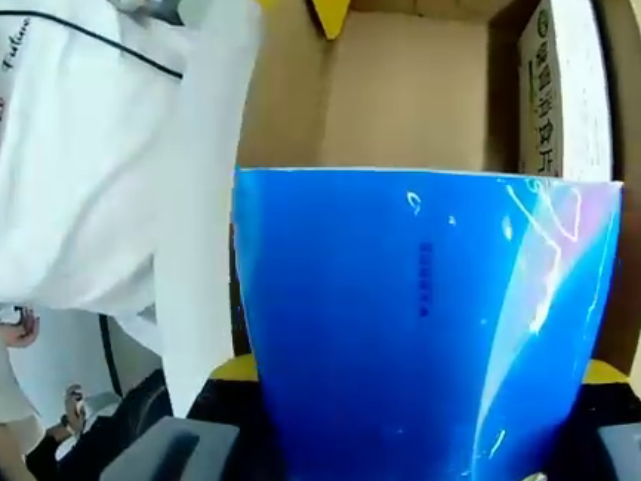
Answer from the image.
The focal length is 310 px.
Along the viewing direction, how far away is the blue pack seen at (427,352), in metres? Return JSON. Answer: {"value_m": 0.059}
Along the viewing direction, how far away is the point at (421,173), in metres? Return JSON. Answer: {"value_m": 0.058}
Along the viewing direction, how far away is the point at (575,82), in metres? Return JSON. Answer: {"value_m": 0.087}
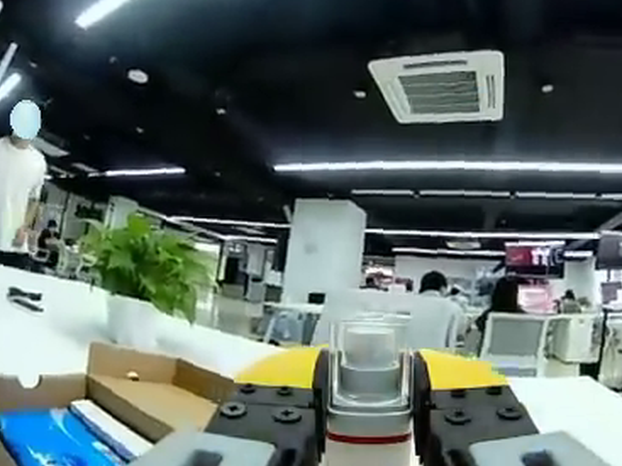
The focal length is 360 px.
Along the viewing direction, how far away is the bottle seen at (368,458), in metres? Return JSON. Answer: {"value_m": 0.099}
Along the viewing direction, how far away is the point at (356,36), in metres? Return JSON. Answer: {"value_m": 2.275}
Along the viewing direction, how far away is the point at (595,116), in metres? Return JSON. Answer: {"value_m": 2.341}
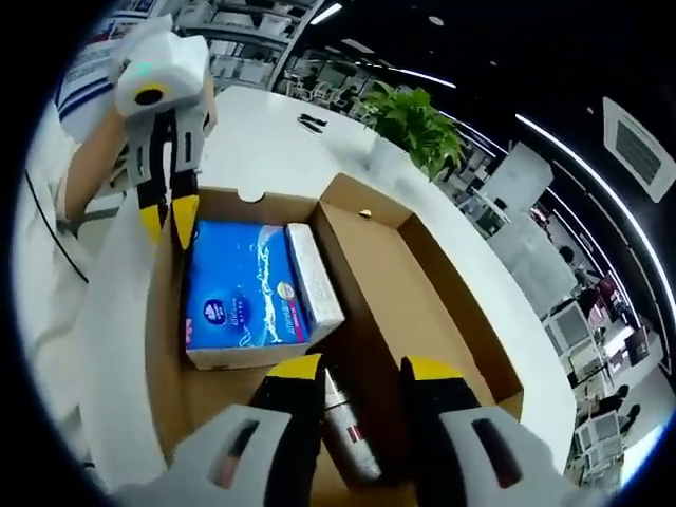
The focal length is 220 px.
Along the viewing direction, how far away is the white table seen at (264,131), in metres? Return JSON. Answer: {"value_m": 0.564}
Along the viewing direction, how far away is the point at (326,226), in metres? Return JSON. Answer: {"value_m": 0.221}
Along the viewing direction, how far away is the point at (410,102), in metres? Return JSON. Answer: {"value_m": 0.532}
